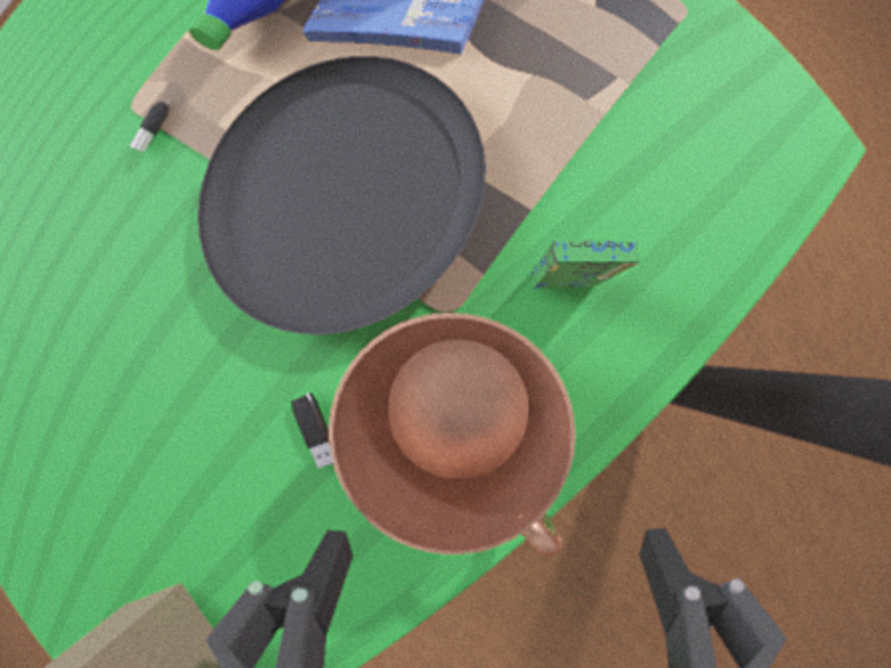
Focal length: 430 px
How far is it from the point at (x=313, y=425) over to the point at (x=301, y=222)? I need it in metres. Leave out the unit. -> 0.115
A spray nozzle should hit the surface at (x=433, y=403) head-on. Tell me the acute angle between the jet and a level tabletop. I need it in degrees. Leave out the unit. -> 90
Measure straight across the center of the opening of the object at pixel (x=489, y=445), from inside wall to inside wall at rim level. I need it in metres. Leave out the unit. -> 0.088
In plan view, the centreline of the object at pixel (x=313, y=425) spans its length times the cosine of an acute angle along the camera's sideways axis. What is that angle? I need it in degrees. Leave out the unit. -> 69
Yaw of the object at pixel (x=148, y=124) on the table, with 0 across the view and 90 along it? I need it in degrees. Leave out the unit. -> 62
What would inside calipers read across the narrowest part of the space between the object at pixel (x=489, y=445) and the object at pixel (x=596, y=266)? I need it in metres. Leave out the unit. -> 0.033
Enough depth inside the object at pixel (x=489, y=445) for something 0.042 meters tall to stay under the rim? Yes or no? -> Yes
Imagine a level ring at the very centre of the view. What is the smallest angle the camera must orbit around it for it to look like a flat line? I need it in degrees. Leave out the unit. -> 86
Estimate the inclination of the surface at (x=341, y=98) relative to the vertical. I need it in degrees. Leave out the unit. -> 90
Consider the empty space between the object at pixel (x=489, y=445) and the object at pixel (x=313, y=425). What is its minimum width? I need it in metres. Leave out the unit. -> 0.032
